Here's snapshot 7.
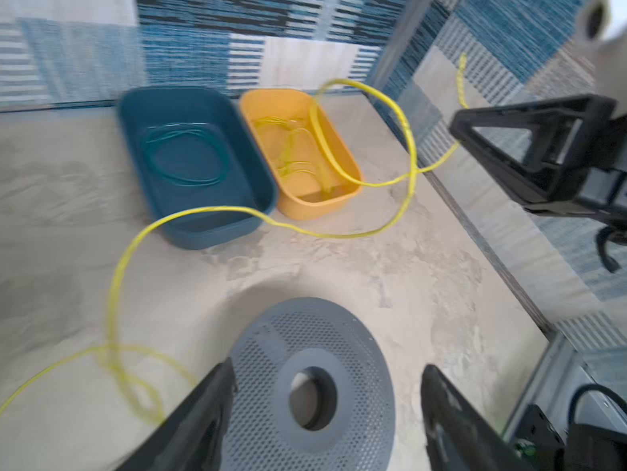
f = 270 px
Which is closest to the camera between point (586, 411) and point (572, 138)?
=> Point (572, 138)
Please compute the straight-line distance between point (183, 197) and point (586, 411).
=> Approx. 32 inches
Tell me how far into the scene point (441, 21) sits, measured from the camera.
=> Approx. 23 inches
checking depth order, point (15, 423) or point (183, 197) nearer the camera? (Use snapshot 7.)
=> Point (15, 423)
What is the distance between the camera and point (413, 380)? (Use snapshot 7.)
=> Approx. 16 inches
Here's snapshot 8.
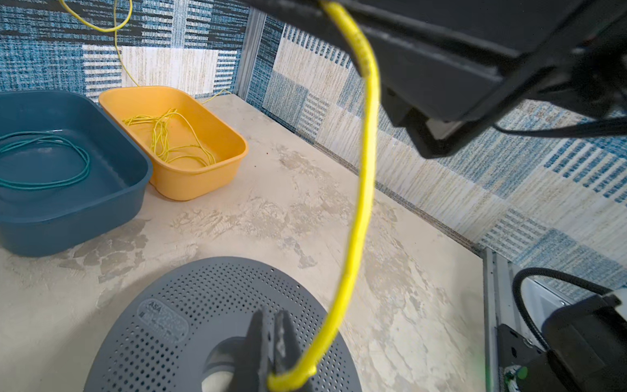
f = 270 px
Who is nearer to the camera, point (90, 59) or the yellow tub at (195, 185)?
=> The yellow tub at (195, 185)
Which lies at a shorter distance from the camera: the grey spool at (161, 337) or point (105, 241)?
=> The grey spool at (161, 337)
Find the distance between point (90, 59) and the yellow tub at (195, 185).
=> Approx. 13 inches
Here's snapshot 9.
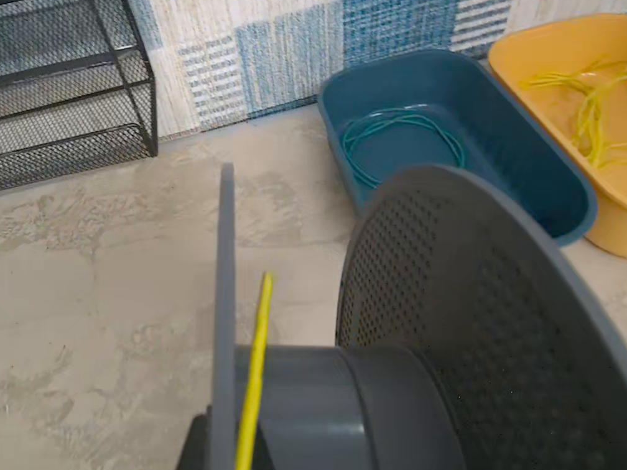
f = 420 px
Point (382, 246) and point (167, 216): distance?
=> Approx. 13 inches
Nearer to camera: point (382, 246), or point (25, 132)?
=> Point (382, 246)
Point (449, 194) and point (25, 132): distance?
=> Approx. 20 inches
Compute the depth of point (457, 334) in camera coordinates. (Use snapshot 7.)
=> Approx. 19 inches
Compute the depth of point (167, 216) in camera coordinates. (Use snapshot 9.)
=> Approx. 17 inches
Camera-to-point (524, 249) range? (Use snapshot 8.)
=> Approx. 25 inches
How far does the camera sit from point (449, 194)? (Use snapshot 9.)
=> Approx. 5 inches
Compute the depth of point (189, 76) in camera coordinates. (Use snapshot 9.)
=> Approx. 19 inches
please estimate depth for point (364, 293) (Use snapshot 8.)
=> Approx. 16 inches
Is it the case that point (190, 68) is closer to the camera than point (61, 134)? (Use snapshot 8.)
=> No
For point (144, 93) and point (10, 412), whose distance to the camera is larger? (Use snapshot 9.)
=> Point (144, 93)
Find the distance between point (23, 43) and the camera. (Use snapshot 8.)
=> Approx. 13 inches
